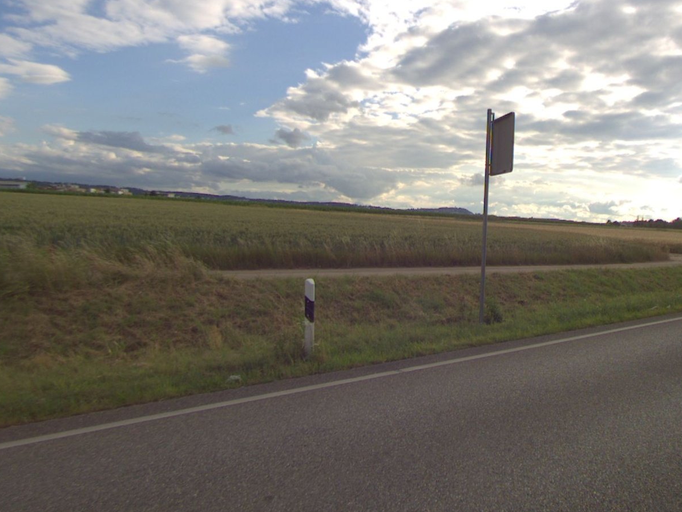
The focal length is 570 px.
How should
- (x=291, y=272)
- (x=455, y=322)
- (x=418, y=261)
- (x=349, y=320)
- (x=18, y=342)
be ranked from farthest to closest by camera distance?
(x=418, y=261)
(x=291, y=272)
(x=349, y=320)
(x=455, y=322)
(x=18, y=342)

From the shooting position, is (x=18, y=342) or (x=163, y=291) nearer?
(x=18, y=342)

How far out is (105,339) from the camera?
8.33 meters

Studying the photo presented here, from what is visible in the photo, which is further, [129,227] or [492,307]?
[129,227]

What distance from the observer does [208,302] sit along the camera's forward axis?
996 cm

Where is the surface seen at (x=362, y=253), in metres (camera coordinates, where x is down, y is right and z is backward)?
(-0.09, 0.69, -17.04)

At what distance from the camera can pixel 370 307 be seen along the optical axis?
36.8ft

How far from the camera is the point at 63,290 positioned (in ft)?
30.1

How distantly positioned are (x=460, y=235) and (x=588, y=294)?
327 inches

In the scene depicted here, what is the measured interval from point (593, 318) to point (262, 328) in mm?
5773

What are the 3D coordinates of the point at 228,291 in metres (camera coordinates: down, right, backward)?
(0.60, -1.98, -10.50)

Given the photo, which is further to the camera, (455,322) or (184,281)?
(184,281)

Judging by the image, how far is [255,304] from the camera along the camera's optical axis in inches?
403

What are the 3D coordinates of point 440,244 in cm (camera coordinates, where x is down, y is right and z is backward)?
(-38, 354, -1984)

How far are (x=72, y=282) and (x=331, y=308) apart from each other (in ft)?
13.9

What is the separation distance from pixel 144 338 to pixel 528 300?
8.64m

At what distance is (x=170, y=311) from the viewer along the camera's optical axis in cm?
946

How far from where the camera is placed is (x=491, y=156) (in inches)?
400

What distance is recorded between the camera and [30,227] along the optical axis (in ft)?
48.6

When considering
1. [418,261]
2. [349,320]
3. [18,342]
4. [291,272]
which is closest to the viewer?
[18,342]

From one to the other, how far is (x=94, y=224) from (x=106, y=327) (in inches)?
334

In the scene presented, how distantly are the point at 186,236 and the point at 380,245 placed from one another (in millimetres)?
6323

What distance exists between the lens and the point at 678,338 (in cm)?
801
